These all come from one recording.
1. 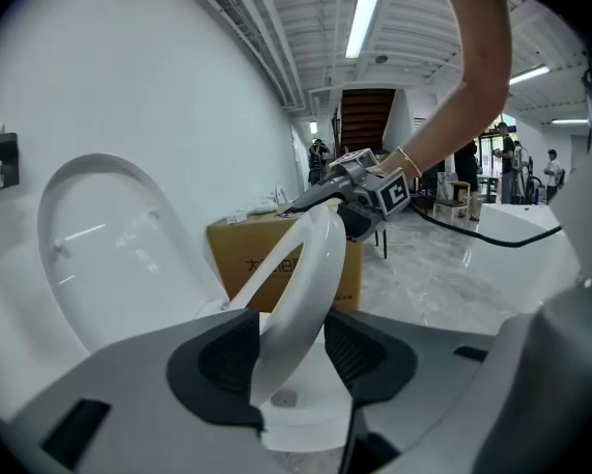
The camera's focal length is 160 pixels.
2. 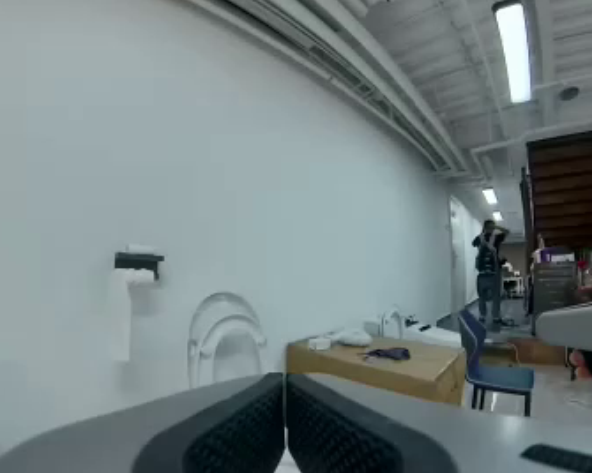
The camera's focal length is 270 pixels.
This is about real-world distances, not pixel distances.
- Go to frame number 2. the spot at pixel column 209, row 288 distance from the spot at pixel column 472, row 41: 107 inches
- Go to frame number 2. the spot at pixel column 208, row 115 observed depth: 48 inches
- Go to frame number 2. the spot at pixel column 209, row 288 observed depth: 45 inches
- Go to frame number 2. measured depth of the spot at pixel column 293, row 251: 60 inches
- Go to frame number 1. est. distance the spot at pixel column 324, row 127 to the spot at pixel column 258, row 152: 160 inches
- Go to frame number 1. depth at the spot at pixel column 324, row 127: 173 inches
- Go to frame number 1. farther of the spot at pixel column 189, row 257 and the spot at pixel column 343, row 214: the spot at pixel column 189, row 257
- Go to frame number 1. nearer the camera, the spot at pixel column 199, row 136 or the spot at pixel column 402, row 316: the spot at pixel column 199, row 136
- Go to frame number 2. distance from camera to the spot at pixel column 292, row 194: 62 inches
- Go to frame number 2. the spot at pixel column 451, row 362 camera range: 41 inches
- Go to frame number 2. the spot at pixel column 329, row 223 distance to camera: 70 inches
